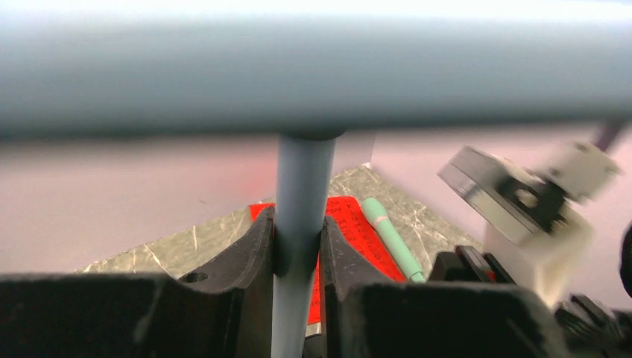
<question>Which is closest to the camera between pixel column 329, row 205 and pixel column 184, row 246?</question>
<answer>Pixel column 184, row 246</answer>
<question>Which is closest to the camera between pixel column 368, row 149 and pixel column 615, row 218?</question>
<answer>Pixel column 615, row 218</answer>
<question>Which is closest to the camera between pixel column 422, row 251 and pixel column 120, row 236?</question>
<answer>Pixel column 120, row 236</answer>
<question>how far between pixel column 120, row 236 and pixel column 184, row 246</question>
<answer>Roughly 4.1 inches</answer>
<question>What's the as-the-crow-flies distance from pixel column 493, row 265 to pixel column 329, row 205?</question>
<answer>Roughly 21.5 inches</answer>
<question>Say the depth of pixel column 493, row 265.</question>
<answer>Roughly 6.9 inches</answer>
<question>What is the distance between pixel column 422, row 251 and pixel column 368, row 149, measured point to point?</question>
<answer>Roughly 13.5 inches</answer>
